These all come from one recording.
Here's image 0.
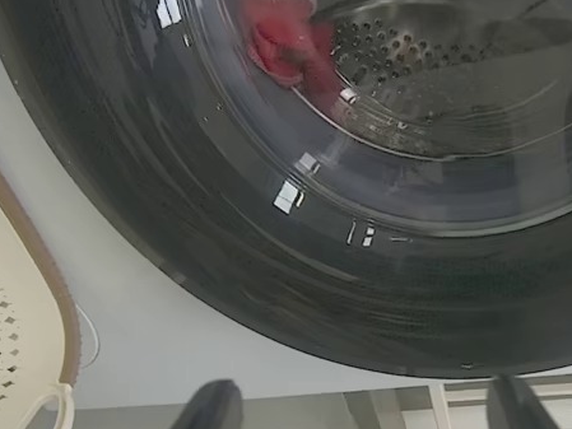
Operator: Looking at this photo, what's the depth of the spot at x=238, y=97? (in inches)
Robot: About 16.7 inches
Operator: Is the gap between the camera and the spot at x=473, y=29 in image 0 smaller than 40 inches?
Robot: Yes
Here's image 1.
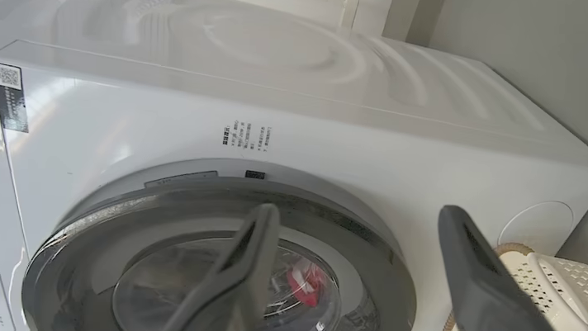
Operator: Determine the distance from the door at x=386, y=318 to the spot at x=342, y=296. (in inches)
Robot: About 2.7 inches
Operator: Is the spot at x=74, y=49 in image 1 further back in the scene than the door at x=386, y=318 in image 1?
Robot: No
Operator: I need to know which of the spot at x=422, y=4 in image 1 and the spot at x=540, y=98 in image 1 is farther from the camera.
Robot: The spot at x=422, y=4 in image 1
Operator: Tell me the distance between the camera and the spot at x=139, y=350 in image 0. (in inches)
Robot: About 21.7 inches
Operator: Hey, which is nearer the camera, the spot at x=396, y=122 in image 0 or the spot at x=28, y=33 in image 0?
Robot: The spot at x=28, y=33 in image 0
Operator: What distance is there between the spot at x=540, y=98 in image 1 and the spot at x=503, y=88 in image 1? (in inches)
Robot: About 2.7 inches
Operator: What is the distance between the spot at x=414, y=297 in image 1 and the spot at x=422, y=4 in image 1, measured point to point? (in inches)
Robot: About 37.0 inches
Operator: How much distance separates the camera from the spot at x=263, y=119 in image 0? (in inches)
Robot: About 17.1 inches
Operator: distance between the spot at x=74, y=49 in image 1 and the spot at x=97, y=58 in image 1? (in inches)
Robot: About 1.0 inches
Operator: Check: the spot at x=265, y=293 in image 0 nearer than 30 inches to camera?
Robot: Yes
